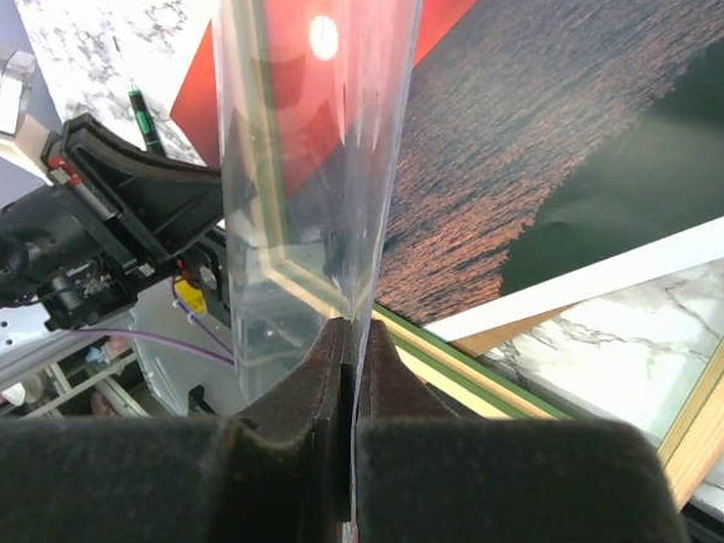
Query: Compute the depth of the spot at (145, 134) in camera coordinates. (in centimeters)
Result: Approximately 48.9 centimeters.
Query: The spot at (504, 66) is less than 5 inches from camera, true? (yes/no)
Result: no
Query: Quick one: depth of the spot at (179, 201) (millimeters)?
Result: It's about 352 millimeters away.
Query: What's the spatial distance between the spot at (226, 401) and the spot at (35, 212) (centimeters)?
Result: Just about 50.1 centimeters.
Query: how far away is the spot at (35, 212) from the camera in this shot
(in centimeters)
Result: Maybe 32.2 centimeters.
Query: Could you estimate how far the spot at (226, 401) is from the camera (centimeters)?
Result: Roughly 76.3 centimeters.
